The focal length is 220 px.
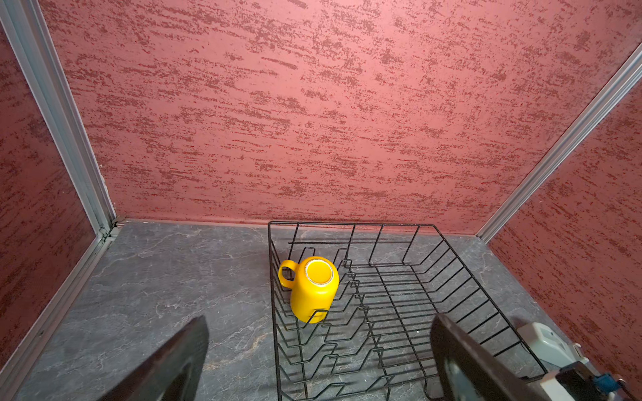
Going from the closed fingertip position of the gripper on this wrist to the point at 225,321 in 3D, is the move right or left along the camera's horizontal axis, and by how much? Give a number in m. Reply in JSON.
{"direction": "left", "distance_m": 0.174}

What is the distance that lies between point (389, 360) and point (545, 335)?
39.7 centimetres

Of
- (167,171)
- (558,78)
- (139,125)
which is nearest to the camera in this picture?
(139,125)

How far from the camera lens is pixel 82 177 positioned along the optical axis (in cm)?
45.0

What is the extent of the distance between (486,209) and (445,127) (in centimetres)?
41.9

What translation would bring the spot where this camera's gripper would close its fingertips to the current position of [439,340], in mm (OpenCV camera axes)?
(48, 2, -6)

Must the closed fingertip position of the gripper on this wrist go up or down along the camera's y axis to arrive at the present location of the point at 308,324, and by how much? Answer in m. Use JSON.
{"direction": "down", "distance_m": 0.187}

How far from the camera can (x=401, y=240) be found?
2.371 ft

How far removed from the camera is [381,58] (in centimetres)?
43.7

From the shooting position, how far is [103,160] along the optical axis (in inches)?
18.44

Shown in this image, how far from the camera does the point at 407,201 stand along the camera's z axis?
699 millimetres

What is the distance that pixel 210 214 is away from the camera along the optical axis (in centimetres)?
59.7

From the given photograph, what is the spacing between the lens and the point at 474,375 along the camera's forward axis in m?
0.070

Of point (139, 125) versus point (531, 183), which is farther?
point (531, 183)

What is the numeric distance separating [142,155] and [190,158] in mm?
92

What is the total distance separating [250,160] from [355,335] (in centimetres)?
42.2

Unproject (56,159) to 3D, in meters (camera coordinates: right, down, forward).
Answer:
(-0.477, -0.067, 0.408)

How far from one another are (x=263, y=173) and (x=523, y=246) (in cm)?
88.1

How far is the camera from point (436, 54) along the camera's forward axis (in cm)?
45.1

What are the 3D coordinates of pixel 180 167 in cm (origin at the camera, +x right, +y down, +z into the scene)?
(-31.1, -6.6, 50.6)

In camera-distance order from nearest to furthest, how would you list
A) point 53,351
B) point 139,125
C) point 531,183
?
point 53,351 → point 139,125 → point 531,183

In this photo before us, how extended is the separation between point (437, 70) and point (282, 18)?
1.060ft

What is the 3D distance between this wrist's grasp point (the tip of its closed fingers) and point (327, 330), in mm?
410

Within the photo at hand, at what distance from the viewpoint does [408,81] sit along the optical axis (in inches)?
18.67

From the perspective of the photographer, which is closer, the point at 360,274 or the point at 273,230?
the point at 360,274

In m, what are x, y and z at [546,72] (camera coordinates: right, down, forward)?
(0.534, -0.277, 0.524)
